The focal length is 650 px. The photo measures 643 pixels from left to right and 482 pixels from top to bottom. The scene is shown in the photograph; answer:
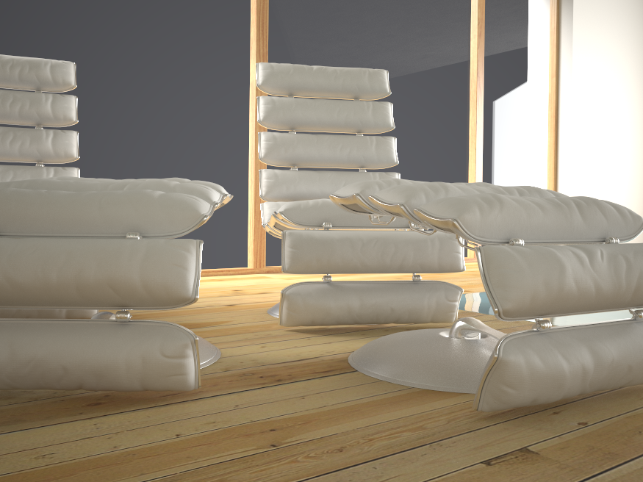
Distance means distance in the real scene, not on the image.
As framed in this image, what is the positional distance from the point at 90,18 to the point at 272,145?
1.31m

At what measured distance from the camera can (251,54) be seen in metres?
3.64

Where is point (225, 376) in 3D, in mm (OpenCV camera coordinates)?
(-206, 290, 1407)

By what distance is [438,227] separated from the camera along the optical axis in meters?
1.27

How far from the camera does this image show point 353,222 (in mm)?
1993

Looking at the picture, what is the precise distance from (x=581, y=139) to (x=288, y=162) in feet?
12.0

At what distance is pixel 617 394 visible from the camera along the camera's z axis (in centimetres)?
130

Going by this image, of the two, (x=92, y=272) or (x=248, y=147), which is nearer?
(x=92, y=272)

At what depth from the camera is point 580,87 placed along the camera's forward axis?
533 centimetres

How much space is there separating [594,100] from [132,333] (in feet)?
17.0

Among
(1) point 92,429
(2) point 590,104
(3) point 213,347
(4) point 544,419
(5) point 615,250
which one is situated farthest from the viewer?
(2) point 590,104

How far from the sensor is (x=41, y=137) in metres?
2.49

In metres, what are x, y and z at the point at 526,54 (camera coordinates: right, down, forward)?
(1.63, -1.48, 5.12)

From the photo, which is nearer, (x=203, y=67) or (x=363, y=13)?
(x=203, y=67)

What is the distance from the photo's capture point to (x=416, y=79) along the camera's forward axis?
14.5 ft

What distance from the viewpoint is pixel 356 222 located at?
1.99 m

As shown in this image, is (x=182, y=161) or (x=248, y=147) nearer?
(x=182, y=161)

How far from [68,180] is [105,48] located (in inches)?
74.8

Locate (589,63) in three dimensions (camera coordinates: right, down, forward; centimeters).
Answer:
(224, -148, 539)

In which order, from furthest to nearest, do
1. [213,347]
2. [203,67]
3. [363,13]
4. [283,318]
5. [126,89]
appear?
[363,13] → [203,67] → [126,89] → [283,318] → [213,347]

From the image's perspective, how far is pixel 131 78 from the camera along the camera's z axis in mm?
3243

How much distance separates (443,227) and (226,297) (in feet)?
5.33

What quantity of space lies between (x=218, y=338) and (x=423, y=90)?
3110 mm
